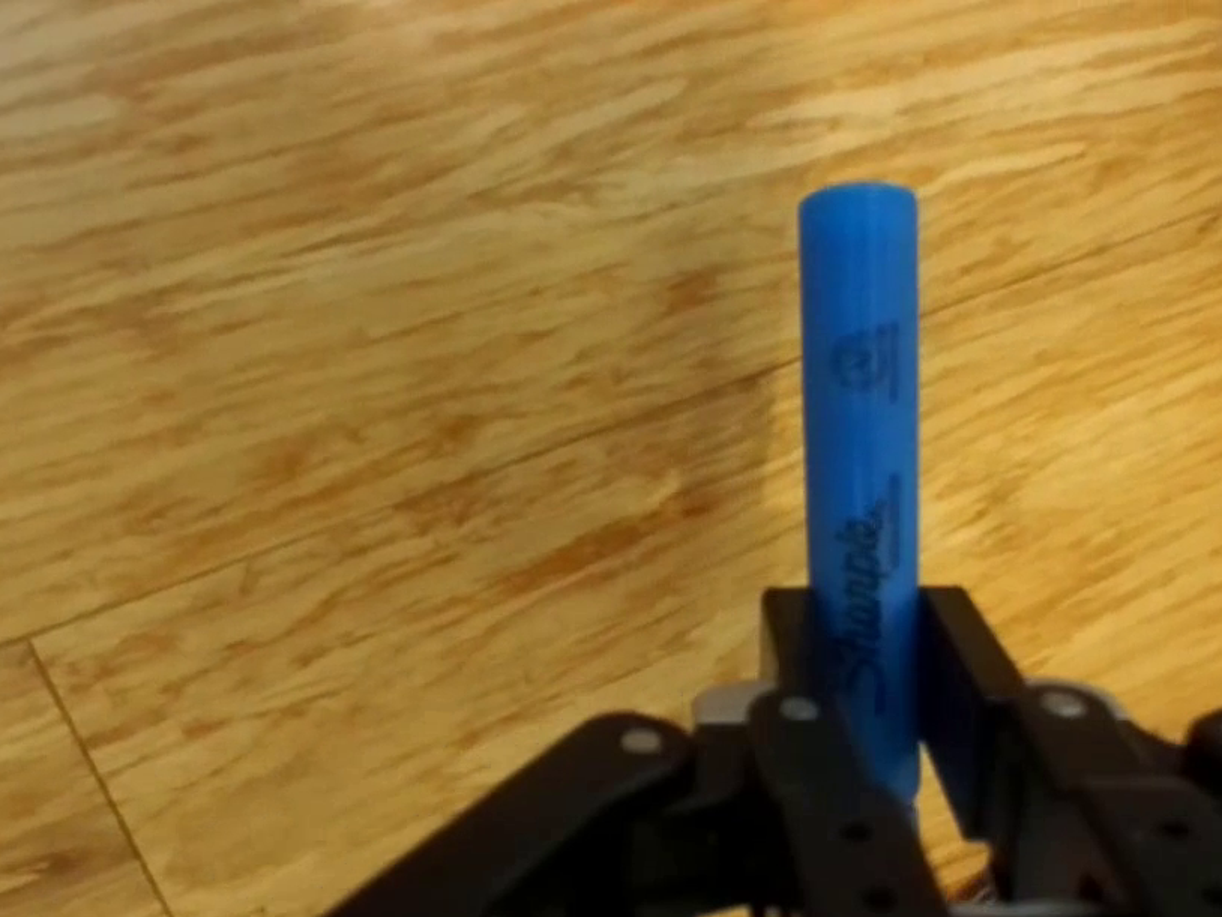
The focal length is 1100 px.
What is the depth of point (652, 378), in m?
0.201
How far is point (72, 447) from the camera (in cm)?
17.4
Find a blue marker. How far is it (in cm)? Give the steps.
Position in the image: (856, 215)
Edge pixels: (807, 494), (918, 494)
Span in pixels = 918 - 807 = 111 px
Physical span ≈ 1.6 cm
Distance from the camera = focal length * physical span / span in pixels = 1100 * 1.6 / 111 = 15.9 cm
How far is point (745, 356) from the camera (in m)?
0.206
